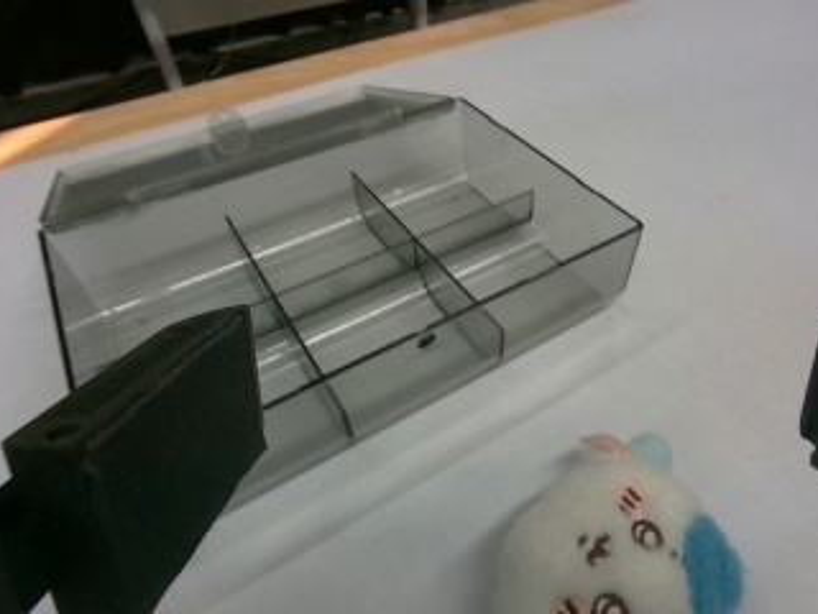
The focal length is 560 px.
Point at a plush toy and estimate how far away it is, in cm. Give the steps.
Position in the image: (614, 546)
Edge pixels: (515, 524), (714, 524)
Span in the image = 714 - 515 = 199 px
Physical span: about 5.1 cm
Distance from the camera = focal length * physical span / span in the image = 560 * 5.1 / 199 = 14.4 cm
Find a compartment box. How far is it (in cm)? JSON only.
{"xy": [359, 211], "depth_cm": 26.9}
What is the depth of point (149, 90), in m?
1.775
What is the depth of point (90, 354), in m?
0.180
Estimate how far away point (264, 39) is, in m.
1.998
